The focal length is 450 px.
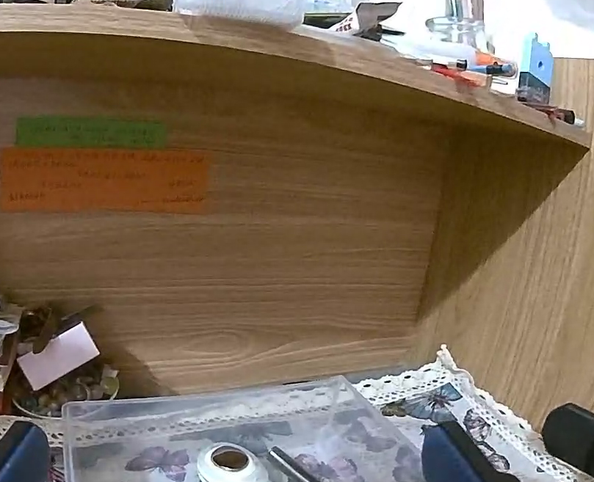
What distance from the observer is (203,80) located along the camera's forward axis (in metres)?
0.37

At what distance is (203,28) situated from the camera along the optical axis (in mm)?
204

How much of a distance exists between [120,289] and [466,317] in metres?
0.41

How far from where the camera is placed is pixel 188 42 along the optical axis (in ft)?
0.68

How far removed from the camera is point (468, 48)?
337mm

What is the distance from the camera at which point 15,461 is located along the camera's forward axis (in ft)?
0.24

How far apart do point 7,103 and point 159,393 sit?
353mm

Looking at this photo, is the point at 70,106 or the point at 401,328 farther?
the point at 401,328

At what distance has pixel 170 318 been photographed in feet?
1.52

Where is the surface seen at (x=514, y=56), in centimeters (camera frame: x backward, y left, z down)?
(-46.1, -26.1, -22.4)

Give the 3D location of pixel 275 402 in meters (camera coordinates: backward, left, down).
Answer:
(-0.459, 0.020, 0.171)

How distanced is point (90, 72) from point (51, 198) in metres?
0.13

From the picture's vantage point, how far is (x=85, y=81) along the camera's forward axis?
14.40 inches

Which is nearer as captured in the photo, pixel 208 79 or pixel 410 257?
pixel 208 79

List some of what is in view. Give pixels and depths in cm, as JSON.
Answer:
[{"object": "cluttered shelf", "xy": [164, 37], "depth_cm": 19.9}]

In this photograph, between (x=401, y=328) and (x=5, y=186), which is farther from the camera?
(x=401, y=328)

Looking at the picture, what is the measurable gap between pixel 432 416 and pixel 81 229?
44.3 centimetres

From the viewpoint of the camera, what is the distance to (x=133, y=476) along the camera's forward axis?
0.32 meters
